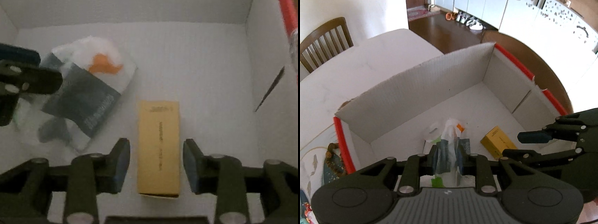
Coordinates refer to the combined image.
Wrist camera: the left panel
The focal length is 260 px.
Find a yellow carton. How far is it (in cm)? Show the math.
Pixel: (159, 146)
Endpoints: (158, 196), (159, 101)
Size in the image = sqrt((159 - 158)**2 + (196 - 101)**2) = 95 px
Physical size ~ 7.0 cm
Depth = focal length * physical size / size in the image = 260 * 7.0 / 95 = 19.2 cm
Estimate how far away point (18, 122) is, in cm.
18.4
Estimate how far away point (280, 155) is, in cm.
14.6
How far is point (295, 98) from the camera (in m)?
0.127
